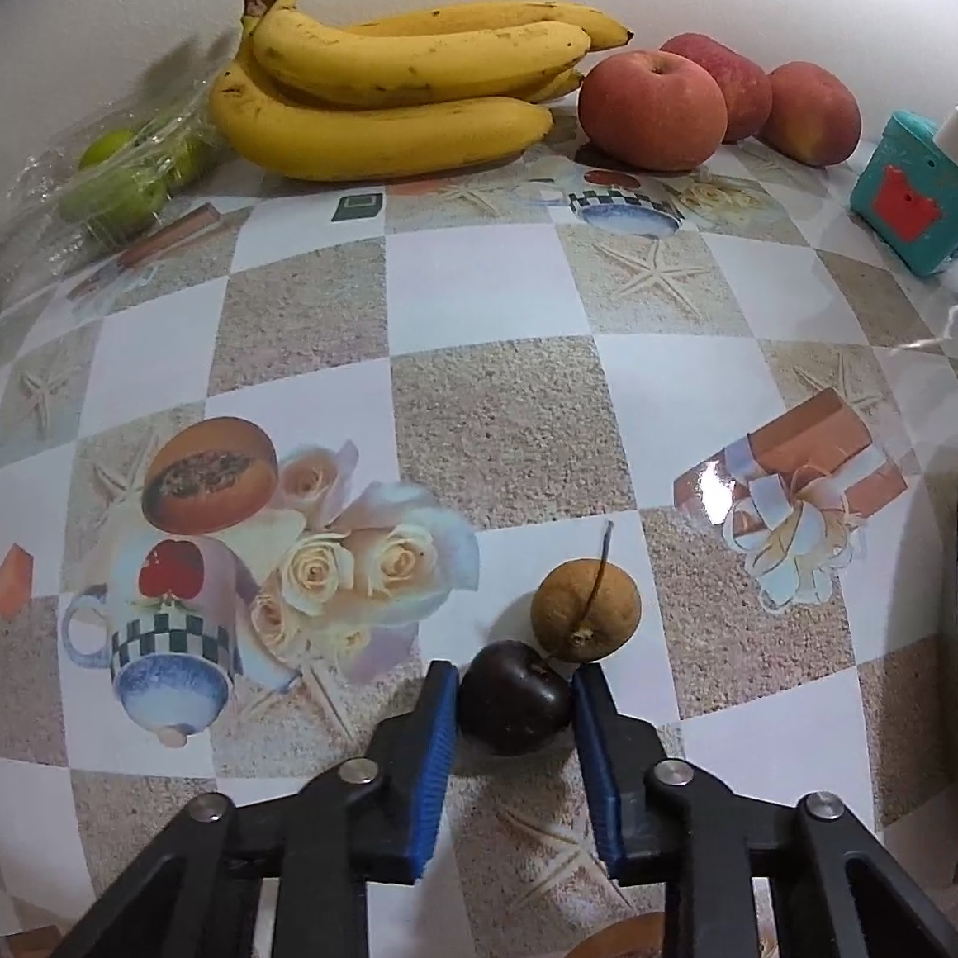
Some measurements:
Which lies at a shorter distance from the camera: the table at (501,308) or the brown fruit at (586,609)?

The brown fruit.

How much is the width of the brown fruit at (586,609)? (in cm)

Just about 2.5 centimeters.

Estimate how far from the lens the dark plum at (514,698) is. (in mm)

Roughly 110 millimeters.

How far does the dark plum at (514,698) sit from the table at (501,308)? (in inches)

It's about 4.9 inches.

